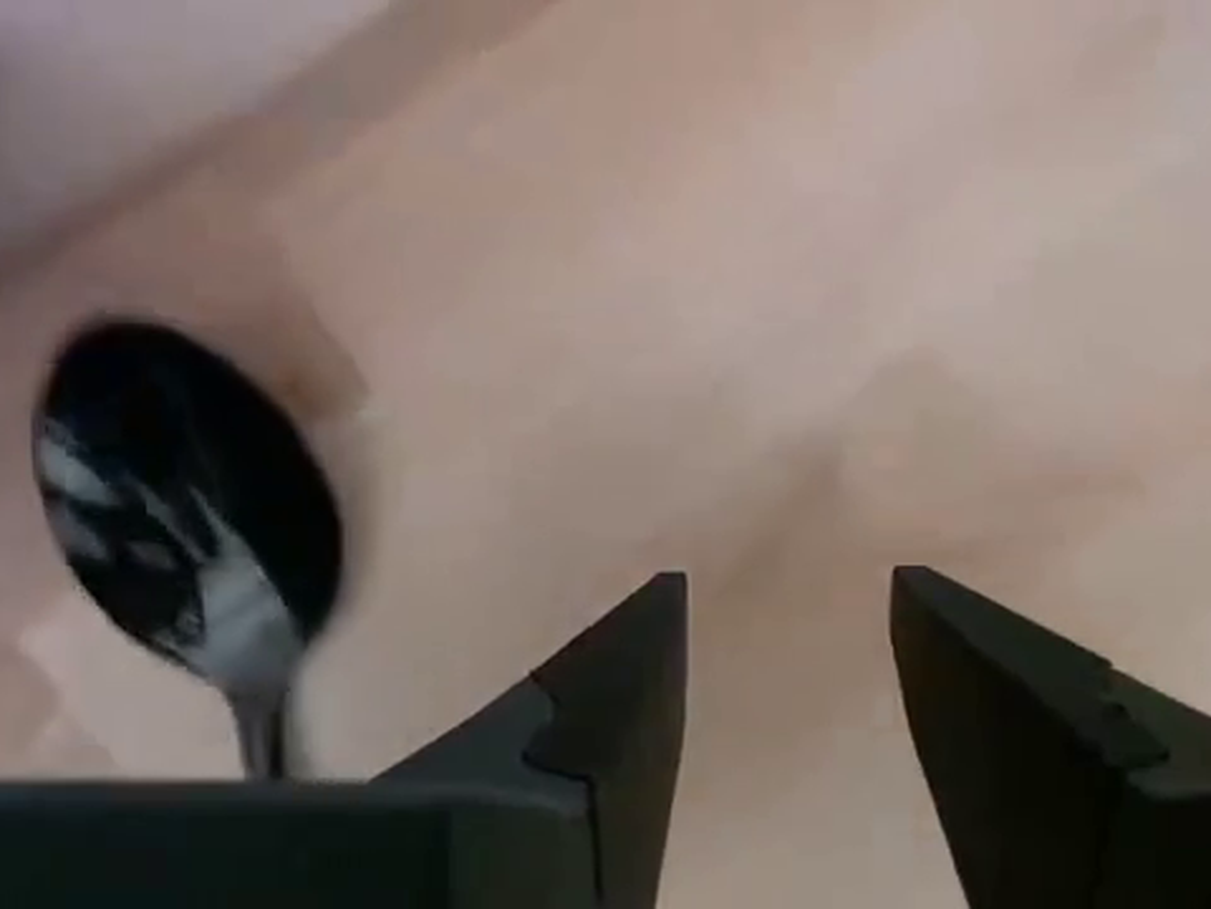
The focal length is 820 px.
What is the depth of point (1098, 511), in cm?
14.8
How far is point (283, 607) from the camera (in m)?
0.119
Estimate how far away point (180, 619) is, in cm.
11.7
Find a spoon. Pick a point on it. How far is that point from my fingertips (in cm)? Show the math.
Where the fingertips would meet: at (793, 604), depth ≈ 11.0 cm
Spoon: at (193, 516), depth ≈ 11.4 cm
Ahead = object depth - fingertip depth = 11.4 - 11.0 = 0.4 cm
Right of the fingertips ≈ -8.4 cm
Down from the fingertips ≈ -1.1 cm
Distance = √(ahead² + right² + down²) = √(0.4² + (-8.4)² + (-1.1)²) = 8.5 cm
